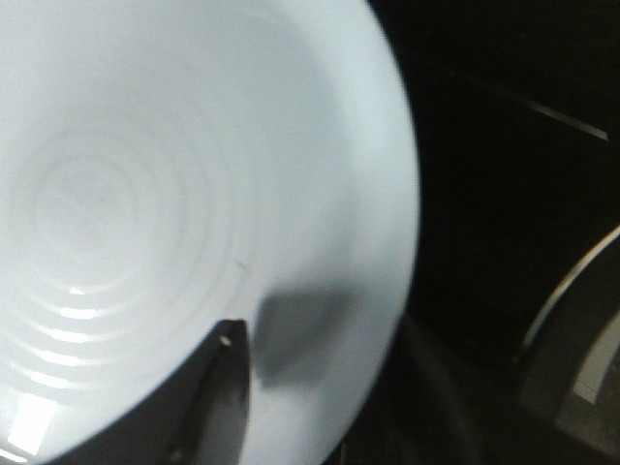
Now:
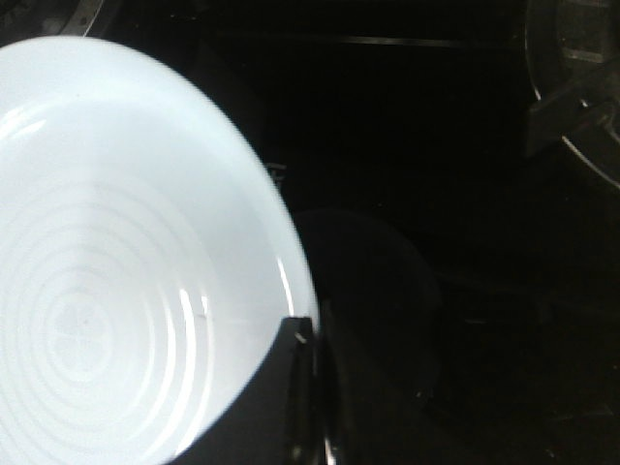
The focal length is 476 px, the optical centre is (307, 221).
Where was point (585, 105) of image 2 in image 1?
out of view
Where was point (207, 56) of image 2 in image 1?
out of view
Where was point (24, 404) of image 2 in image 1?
out of view
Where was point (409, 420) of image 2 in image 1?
on the gripper
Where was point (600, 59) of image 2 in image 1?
out of view
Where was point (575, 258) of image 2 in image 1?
out of view
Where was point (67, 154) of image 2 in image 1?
out of view
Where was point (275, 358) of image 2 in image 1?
on the gripper
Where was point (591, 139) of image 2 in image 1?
out of view
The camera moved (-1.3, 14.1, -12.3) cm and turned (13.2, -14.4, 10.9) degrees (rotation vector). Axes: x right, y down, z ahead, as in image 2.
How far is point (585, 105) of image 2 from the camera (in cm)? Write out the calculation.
Match in image 1: out of view, so can't triangulate
Depth ≈ 19.7 cm
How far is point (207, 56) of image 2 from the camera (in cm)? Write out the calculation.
Match in image 1: out of view, so can't triangulate
Depth ≈ 29.4 cm
